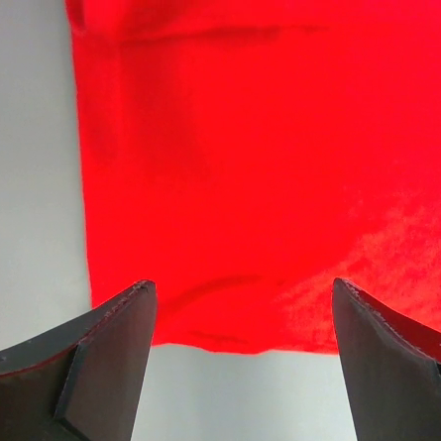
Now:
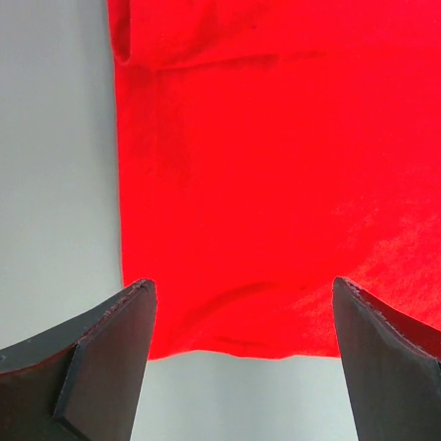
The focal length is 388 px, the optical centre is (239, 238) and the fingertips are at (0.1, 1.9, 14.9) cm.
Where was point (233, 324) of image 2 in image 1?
[206, 319]
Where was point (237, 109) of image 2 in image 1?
[212, 88]
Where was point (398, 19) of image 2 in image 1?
out of view
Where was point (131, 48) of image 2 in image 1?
[86, 16]
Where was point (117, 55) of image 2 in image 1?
[73, 23]
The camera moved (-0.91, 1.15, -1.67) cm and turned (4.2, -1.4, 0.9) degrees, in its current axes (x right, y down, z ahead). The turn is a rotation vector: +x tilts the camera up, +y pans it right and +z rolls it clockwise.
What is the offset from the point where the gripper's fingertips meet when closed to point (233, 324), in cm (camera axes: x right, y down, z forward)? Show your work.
In image 1: (206, 319)
Lens distortion: small
Without the rotation = (206, 319) rotated by (-4.2, 1.4, -0.9) degrees = (217, 349)
Shift in y = 349 - 324 = 25 px
Pixels from centre = 349 - 238 = 111 px
Depth = (focal length · move down - pixels from centre · move ahead) / shift = (388 · 1.15 - 111 · (-1.67)) / 25 = (446.2 - (-185.37)) / 25 = 631.57 / 25 = 25.3 cm
Right of the camera = (x - centre x) · depth / focal length = (233 - 239) · 25.3 / 388 = -0.4 cm
Down from the camera = (y - centre y) · depth / focal length = (324 - 238) · 25.3 / 388 = 5.6 cm
Offset = (right, down, depth) - fingertips = (-0.4, 5.6, 25.3) - (0.1, 1.9, 14.9) = (-0.5, 3.7, 10.4) cm
Between the fingers? no
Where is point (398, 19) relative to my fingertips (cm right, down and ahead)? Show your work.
In image 1: out of view, so can't triangulate
Depth ≈ 19.3 cm
Right of the camera = (x - centre x) · depth / focal length = (398 - 239) · 19.3 / 388 = 7.9 cm
Down from the camera = (y - centre y) · depth / focal length = (19 - 238) · 19.3 / 388 = -10.9 cm
Offset = (right, down, depth) - fingertips = (7.9, -10.9, 19.3) - (0.1, 1.9, 14.9) = (7.8, -12.8, 4.4) cm
Between the fingers? no
